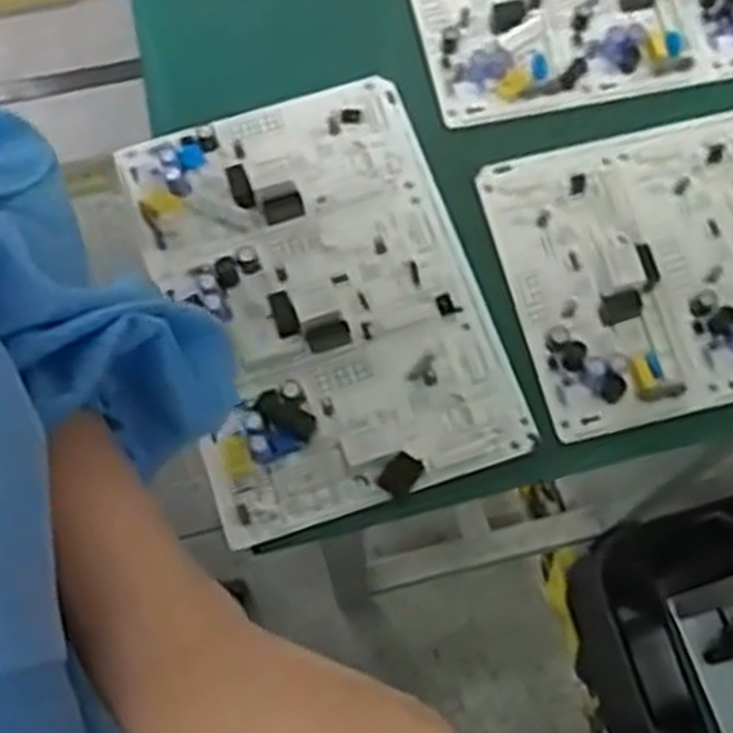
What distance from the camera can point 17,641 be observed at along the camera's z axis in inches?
8.46

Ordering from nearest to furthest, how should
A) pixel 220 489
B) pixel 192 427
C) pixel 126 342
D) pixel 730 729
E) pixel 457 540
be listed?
1. pixel 126 342
2. pixel 192 427
3. pixel 220 489
4. pixel 730 729
5. pixel 457 540

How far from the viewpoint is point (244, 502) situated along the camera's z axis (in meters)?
0.462

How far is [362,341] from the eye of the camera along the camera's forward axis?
0.488m

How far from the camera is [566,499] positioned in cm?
104.2

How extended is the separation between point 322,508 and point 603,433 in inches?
5.56

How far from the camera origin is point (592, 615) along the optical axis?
101.1 centimetres

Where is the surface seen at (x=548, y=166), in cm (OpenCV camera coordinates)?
(9.6, -10.6, 52.0)

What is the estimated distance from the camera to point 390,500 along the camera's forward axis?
1.530ft

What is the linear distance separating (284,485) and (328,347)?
72mm

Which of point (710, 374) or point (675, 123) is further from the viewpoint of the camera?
point (675, 123)

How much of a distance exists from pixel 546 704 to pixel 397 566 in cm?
22.5

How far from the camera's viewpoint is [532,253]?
0.506 meters

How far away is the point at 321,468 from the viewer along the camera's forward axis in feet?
1.528

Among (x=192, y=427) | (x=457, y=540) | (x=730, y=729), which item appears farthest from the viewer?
(x=457, y=540)

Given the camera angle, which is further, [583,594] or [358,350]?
[583,594]

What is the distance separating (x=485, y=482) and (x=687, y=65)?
0.852ft

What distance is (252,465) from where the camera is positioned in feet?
1.527

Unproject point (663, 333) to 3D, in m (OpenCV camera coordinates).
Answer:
(0.149, -0.016, 0.489)

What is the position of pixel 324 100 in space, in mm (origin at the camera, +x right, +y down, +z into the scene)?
(-23, -144, 538)

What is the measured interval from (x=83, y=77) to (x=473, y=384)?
91.4cm

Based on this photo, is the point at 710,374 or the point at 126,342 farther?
the point at 710,374

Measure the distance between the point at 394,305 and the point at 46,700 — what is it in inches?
12.05
